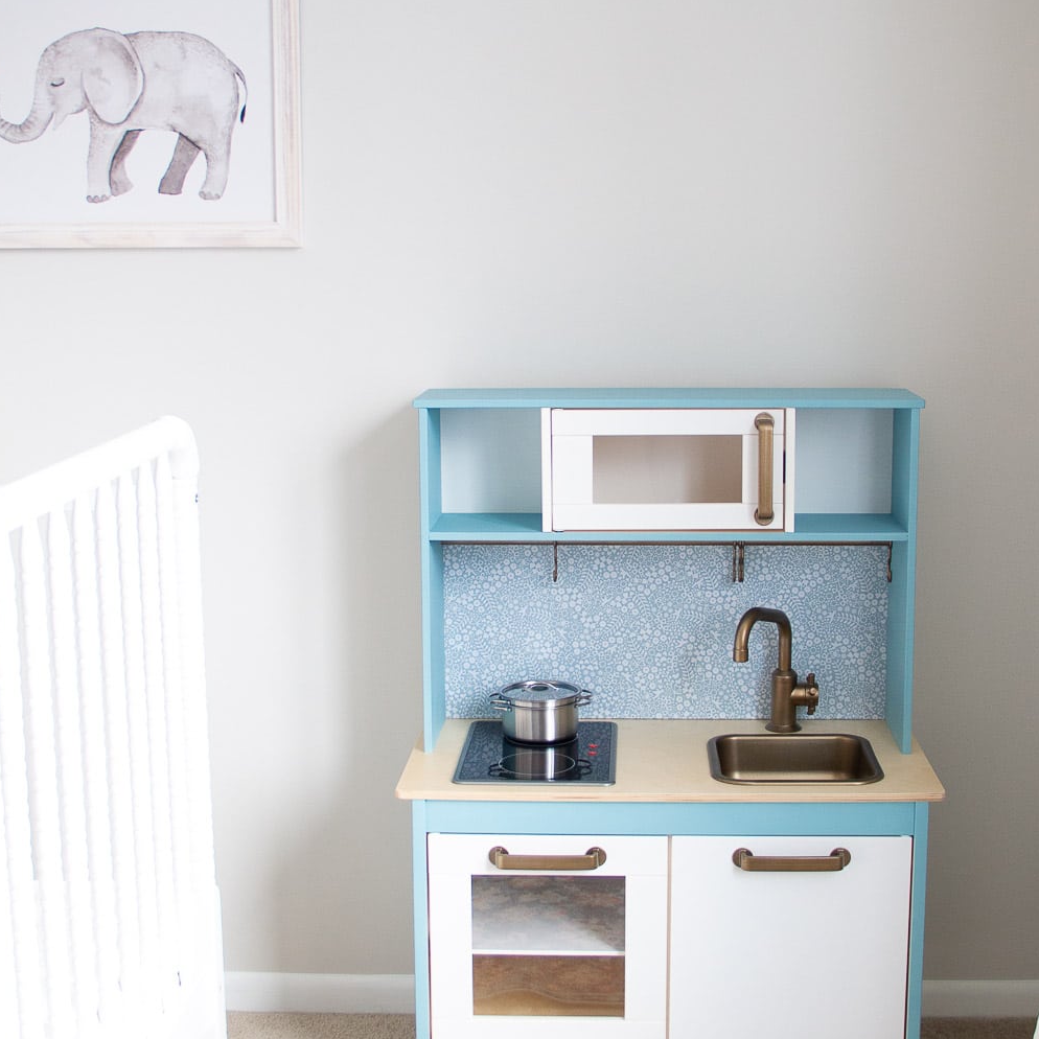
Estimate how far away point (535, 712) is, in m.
2.639
